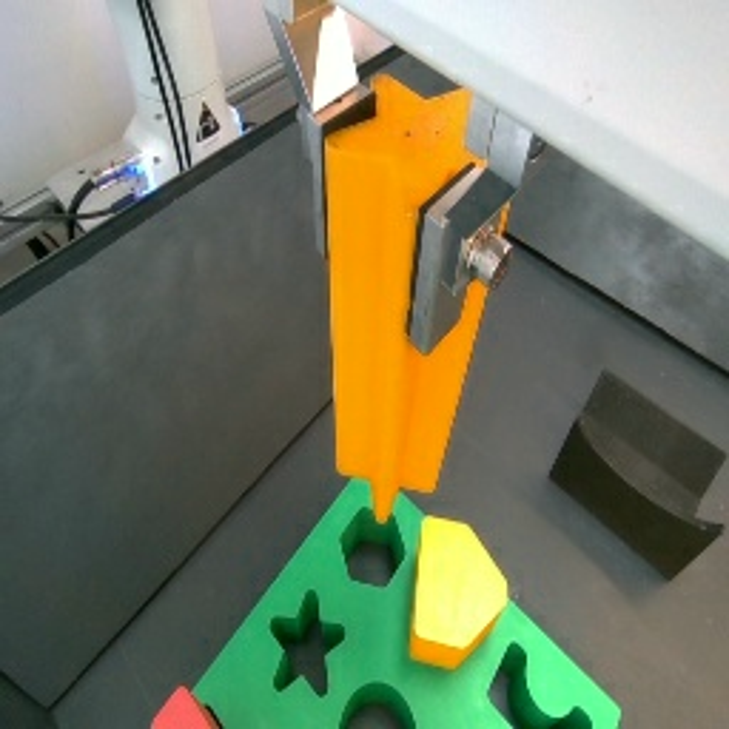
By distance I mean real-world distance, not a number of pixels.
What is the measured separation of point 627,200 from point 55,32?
2.733ft

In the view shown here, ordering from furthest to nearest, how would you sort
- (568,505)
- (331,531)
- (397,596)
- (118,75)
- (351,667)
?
(118,75) → (568,505) → (331,531) → (397,596) → (351,667)

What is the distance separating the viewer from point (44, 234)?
2.242 ft

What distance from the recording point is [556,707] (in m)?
0.302

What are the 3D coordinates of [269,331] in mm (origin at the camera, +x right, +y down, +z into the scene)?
(-87, -27, 448)

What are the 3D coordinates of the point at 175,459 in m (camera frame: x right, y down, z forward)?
(-0.161, 0.062, 0.397)

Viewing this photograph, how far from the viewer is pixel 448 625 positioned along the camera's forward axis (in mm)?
282

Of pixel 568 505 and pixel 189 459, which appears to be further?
pixel 568 505

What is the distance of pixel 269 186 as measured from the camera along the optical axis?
451 mm

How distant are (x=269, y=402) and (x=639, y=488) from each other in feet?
1.112

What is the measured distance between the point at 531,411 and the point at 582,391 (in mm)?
66

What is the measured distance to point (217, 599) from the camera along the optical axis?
38.8 cm

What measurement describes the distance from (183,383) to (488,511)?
0.299 meters

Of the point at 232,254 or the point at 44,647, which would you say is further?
the point at 232,254

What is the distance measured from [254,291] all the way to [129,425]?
0.146 meters

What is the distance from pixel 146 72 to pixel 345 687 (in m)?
0.530

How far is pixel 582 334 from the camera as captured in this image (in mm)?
540

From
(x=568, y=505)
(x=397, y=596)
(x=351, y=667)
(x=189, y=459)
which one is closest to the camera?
(x=351, y=667)

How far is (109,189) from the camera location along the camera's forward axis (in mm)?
597

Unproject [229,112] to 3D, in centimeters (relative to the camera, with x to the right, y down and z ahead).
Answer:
(-17.1, -25.9, 60.0)

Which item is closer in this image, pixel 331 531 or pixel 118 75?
pixel 331 531

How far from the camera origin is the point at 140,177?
58.6 centimetres

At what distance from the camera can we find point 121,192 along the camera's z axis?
1.951 feet
